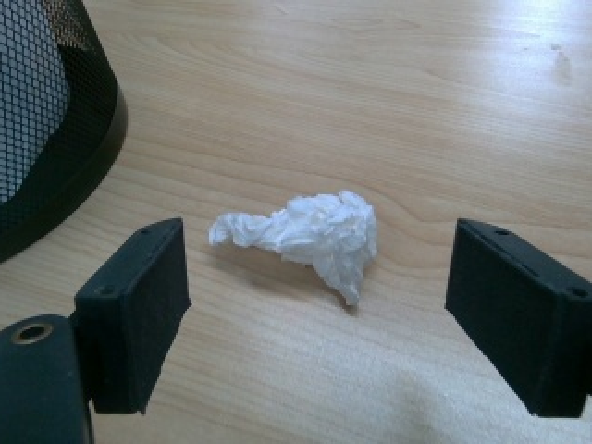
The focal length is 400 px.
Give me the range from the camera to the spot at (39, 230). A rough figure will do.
19cm
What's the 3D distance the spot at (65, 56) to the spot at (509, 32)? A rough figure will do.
26cm
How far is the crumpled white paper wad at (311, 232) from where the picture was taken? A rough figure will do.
15cm
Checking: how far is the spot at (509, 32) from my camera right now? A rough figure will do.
26cm
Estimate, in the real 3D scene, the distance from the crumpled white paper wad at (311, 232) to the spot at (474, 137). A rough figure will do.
11cm
